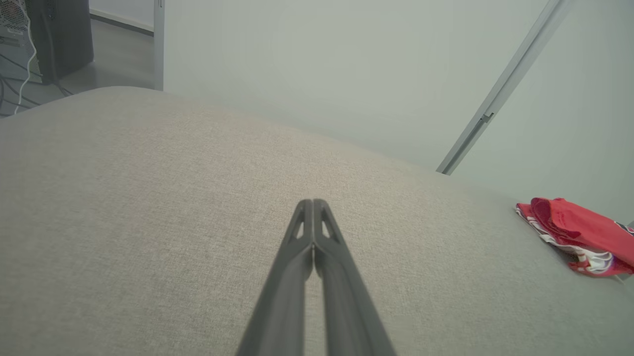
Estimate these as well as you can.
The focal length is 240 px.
How far from the camera would you say pixel <230, 88> is? Depth: 0.690 m.
dist pixel <332, 33> to pixel <168, 182>? Straight line: 0.581 m.
Tell me how far into the scene pixel <109, 109> sits, measured from the camera. Close to 0.327 m.
More than 0.3 m between the camera and pixel <170, 288>? (Y/N) N.
Is pixel <195, 233> at less than 0.4 m from the camera? (Y/N) Y.
Which would the camera see as farther away: pixel <444, 284> or pixel <332, 33>? I think pixel <332, 33>.
